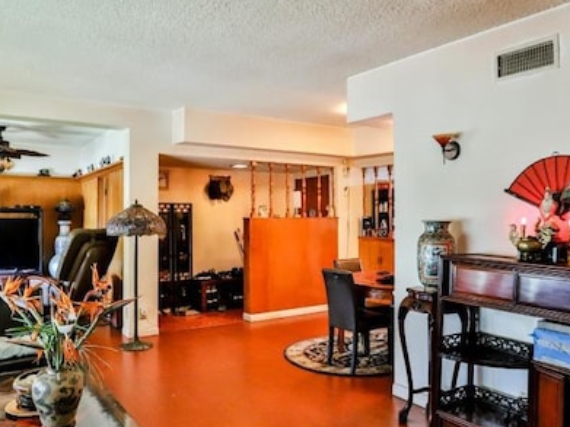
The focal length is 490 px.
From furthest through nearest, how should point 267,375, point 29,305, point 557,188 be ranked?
1. point 267,375
2. point 557,188
3. point 29,305

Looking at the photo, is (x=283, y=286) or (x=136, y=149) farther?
(x=283, y=286)

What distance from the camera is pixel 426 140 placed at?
3759mm

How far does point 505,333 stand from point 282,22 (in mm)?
2468

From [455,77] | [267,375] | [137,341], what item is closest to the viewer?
[455,77]

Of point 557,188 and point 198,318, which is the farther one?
point 198,318

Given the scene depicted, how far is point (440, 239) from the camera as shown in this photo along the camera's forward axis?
3.35 m

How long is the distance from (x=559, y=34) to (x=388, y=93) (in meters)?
1.34

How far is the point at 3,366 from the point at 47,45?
227 cm

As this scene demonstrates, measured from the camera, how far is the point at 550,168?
3.01 meters

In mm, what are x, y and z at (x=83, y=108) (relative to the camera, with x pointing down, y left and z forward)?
(-1147, 2203, 5316)

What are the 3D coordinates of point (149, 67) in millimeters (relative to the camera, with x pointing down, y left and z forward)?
(-1227, 1144, 4117)

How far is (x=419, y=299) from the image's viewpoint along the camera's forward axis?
10.9ft

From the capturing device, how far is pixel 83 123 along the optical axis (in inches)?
211

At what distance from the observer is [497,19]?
126 inches

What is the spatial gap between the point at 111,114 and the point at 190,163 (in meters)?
1.84

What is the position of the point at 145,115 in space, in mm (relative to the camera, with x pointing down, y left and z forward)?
(-1144, 1644, 5726)

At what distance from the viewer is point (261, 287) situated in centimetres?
672

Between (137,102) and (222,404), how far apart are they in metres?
3.38

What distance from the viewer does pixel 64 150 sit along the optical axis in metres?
8.42

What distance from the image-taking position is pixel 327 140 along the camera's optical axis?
6.99 m

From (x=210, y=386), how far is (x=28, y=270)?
5.23m

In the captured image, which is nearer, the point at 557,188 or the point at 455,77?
the point at 557,188
